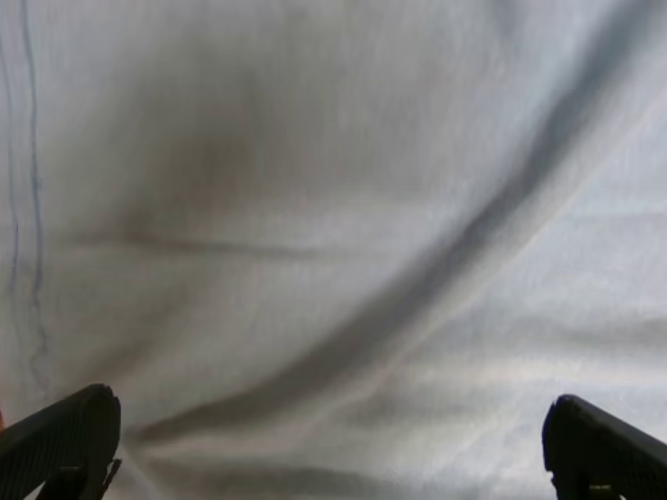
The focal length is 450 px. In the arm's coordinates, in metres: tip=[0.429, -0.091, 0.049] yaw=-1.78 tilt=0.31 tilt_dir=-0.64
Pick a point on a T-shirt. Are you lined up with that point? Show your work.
T-shirt: pixel (375, 220)
Going straight down, the gripper lands at: (309, 322)
Offset right in the picture ≈ 0.021 m
Offset up in the picture ≈ 0.034 m
Picture right, in the arm's axes = (cos(yaw), sin(yaw)) = (cos(-1.78), sin(-1.78)) = (-0.208, -0.978)
Picture up, in the arm's axes = (-sin(yaw), cos(yaw)) = (0.978, -0.208)
Move = offset right × picture right + offset up × picture up = 0.021 × (-0.208, -0.978) + 0.034 × (0.978, -0.208) = (0.029, -0.028) m
New position = tip + move = (0.429, -0.091) + (0.029, -0.028) = (0.458, -0.119) m
Distance to move = √(0.029² + (-0.028)²) = 0.040 m
Lined up (within 0.02 m)? 0.040 ≥ 0.02, so no
